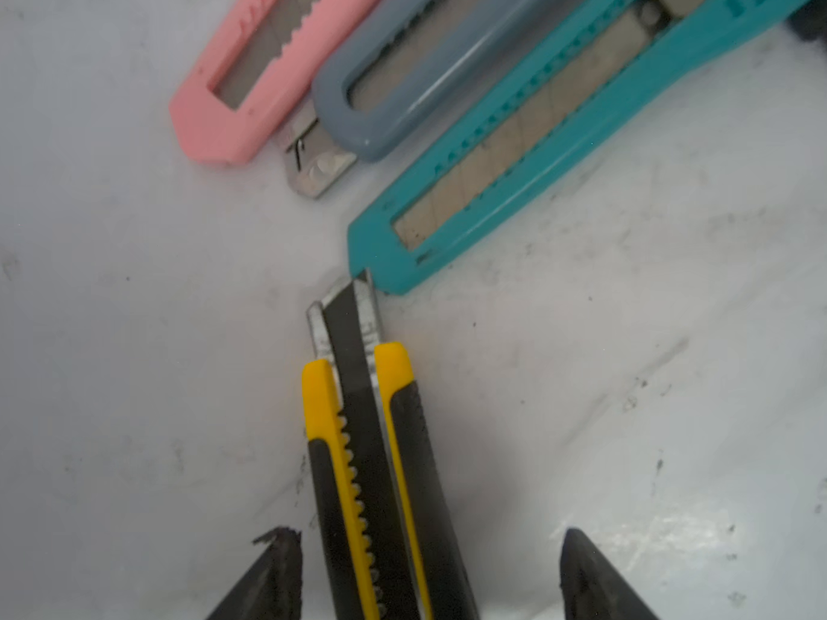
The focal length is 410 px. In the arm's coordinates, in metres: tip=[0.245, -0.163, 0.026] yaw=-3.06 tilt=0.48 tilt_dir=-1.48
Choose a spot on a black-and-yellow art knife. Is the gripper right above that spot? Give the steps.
Black-and-yellow art knife: at (380, 504)
Going straight down, the gripper lands at: (433, 551)
Gap right in the picture ≈ -0.013 m
Gap up in the picture ≈ 0.008 m
Picture right, in the arm's axes = (cos(yaw), sin(yaw)) = (cos(-3.06), sin(-3.06)) = (-0.997, -0.082)
Picture up, in the arm's axes = (-sin(yaw), cos(yaw)) = (0.082, -0.997)
Move = gap right · picture right + gap up · picture up = -0.013 · (-0.997, -0.082) + 0.008 · (0.082, -0.997) = (0.014, -0.007) m
New position = tip + move = (0.245, -0.163) + (0.014, -0.007) = (0.259, -0.170) m
Length of the move = √(0.014² + (-0.007)²) = 0.016 m
Lined up (within 0.02 m)? 0.016 < 0.02, so yes
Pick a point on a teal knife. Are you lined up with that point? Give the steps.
Teal knife: at (550, 136)
Going straight down, the gripper lands at: (433, 551)
Gap right in the picture ≈ 0.030 m
Gap up in the picture ≈ 0.095 m
Picture right, in the arm's axes = (cos(yaw), sin(yaw)) = (cos(-3.06), sin(-3.06)) = (-0.997, -0.082)
Picture up, in the arm's axes = (-sin(yaw), cos(yaw)) = (0.082, -0.997)
Move = gap right · picture right + gap up · picture up = 0.030 · (-0.997, -0.082) + 0.095 · (0.082, -0.997) = (-0.022, -0.097) m
New position = tip + move = (0.245, -0.163) + (-0.022, -0.097) = (0.223, -0.260) m
Length of the move = √((-0.022)² + (-0.097)²) = 0.099 m
Lined up (within 0.02 m)? 0.099 ≥ 0.02, so no
